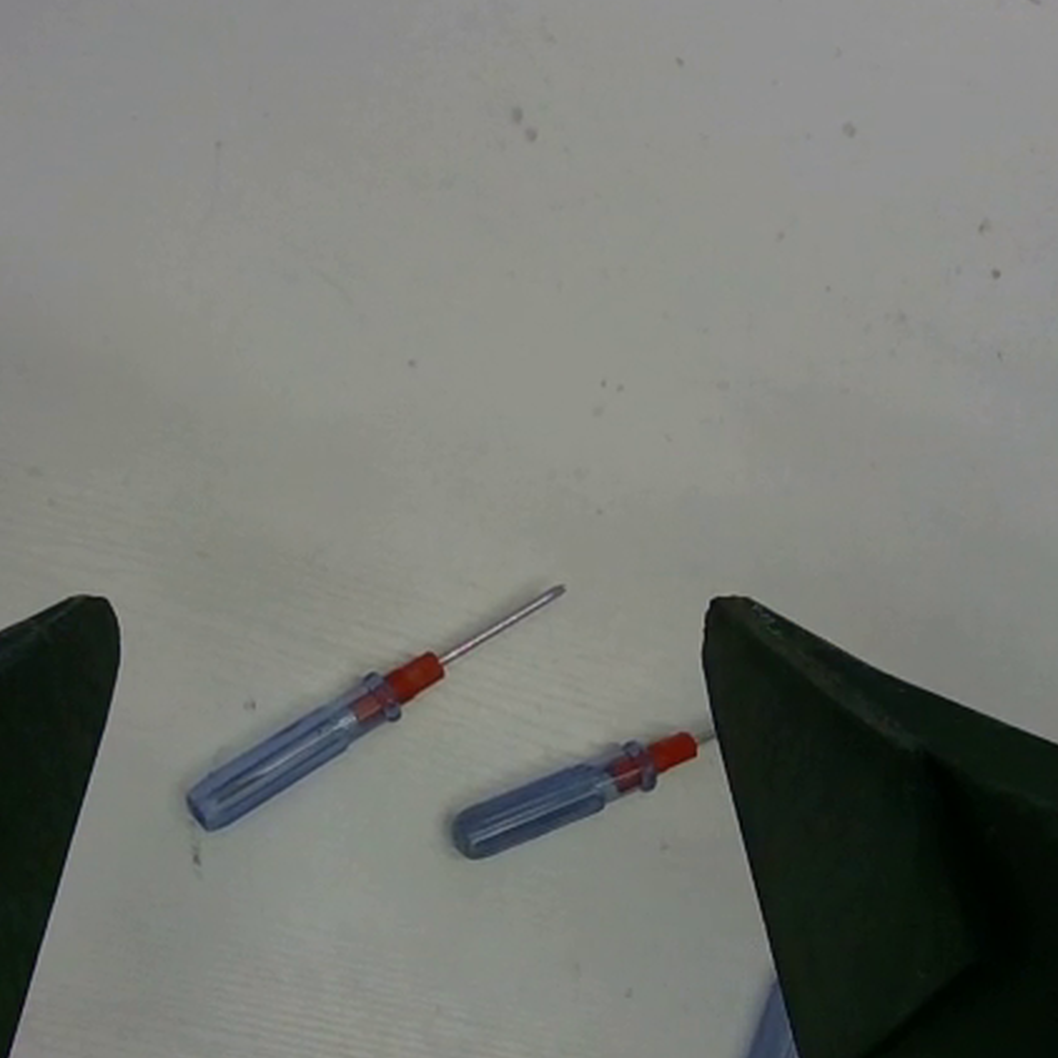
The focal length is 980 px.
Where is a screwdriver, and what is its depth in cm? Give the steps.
Location: (314, 740)
Edges: (194, 813), (560, 585)
Span in pixels = √((560 − 194)² + (813 − 585)²) = 431 px
True span ≈ 16.1 cm
Depth = focal length × true span / span in pixels = 980 × 16.1 / 431 = 36.6 cm
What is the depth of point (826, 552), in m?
0.43
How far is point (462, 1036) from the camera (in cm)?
35.0
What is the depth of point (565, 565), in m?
0.40
